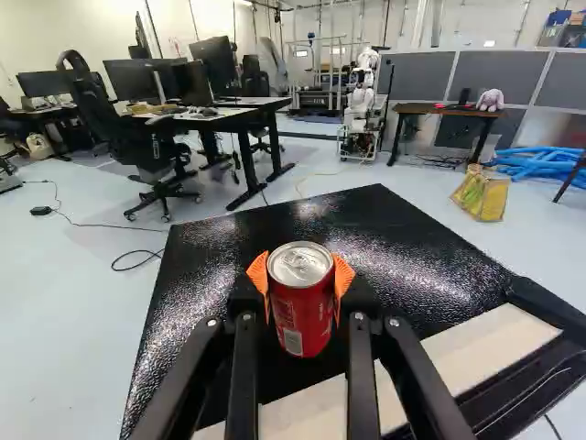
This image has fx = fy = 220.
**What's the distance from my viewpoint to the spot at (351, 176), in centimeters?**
256.5cm

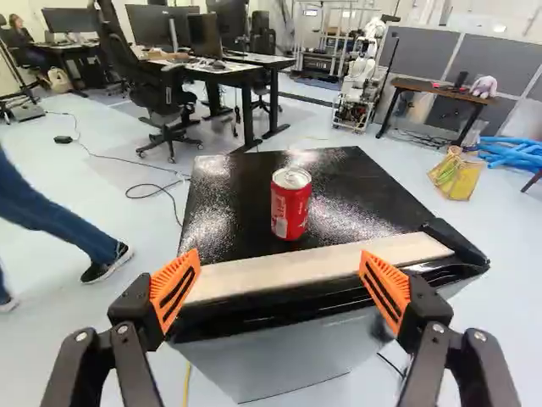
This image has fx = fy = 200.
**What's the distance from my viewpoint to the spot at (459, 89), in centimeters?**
231.4cm

